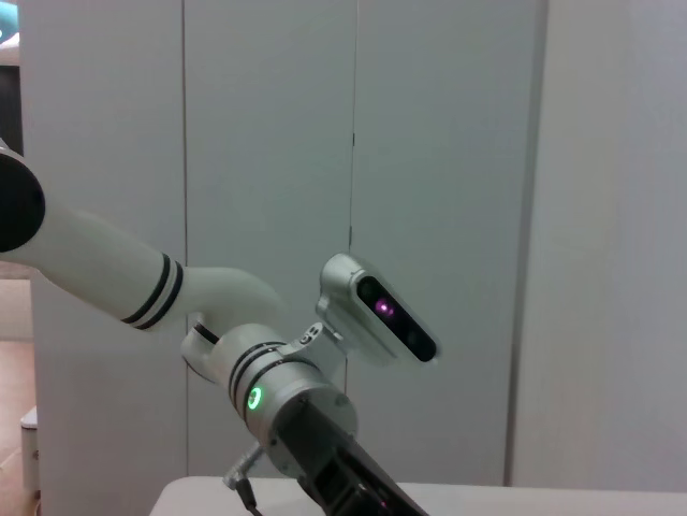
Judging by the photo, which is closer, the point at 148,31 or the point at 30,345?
the point at 148,31

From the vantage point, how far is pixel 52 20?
1.393 m

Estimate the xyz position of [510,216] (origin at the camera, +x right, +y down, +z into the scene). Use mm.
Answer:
(332, -91, 1353)

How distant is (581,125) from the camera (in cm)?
106.5

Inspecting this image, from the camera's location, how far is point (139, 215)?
4.807 feet

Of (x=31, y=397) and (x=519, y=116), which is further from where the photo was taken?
(x=31, y=397)

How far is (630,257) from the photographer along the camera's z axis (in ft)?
2.884

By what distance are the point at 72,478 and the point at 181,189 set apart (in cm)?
78.6

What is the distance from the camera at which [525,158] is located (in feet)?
4.353

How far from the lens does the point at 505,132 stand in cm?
132.8

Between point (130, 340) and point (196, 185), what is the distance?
40.3 cm

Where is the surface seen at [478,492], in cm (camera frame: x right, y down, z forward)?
(13.7, 25.0, 70.4)

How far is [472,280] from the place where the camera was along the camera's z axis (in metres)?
1.387

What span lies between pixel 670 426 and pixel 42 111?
135.0 centimetres

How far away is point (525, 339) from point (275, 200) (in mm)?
607

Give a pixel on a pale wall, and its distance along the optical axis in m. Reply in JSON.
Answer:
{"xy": [482, 216], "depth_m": 1.362}

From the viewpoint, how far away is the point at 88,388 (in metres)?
1.567

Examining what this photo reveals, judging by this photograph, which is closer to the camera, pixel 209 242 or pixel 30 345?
pixel 209 242
